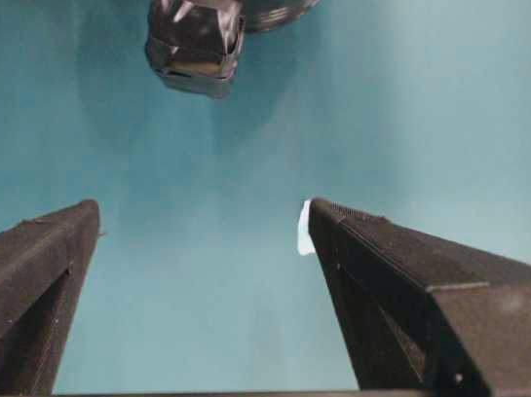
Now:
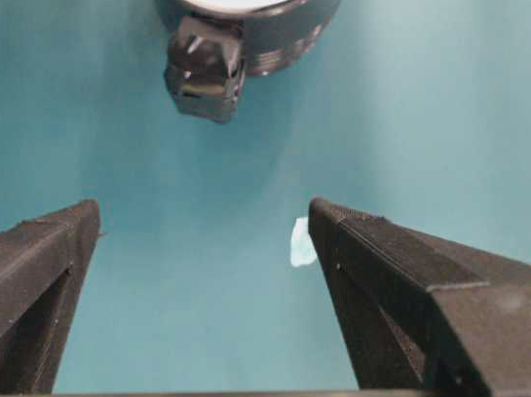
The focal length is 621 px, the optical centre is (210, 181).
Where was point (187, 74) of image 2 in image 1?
[173, 49]
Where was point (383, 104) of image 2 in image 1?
[406, 66]
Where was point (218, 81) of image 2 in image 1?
[212, 58]
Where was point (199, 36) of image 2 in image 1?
[187, 1]
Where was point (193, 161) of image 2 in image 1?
[185, 135]
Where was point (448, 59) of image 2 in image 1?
[484, 11]
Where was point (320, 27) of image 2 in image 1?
out of view
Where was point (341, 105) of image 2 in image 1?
[357, 68]
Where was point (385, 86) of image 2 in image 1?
[409, 44]
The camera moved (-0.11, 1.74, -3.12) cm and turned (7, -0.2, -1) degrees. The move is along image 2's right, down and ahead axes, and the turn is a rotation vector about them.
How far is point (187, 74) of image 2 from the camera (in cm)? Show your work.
In image 1: (173, 49)
Lens distortion: small
Corrected for the turn = (173, 49) rotated by (-7, 0.2, 1) degrees = (177, 126)
Disparity in y = 126 - 74 = 52 px
Pixels from centre = 126 - 181 = -55 px
Depth = (focal length * move down - pixels from centre * move ahead) / disparity = (621 * 1.74 - (-55) * (-3.12)) / 52 = (1080.54 - 171.6) / 52 = 908.94 / 52 = 17.5 cm
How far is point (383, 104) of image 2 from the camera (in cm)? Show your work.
In image 1: (406, 66)
Lens distortion: small
Corrected for the turn = (406, 66) rotated by (-7, 0.2, 1) degrees = (407, 146)
Disparity in y = 146 - 104 = 42 px
Pixels from centre = 146 - 181 = -35 px
Depth = (focal length * move down - pixels from centre * move ahead) / disparity = (621 * 1.74 - (-35) * (-3.12)) / 42 = (1080.54 - 109.2) / 42 = 971.34 / 42 = 23.1 cm
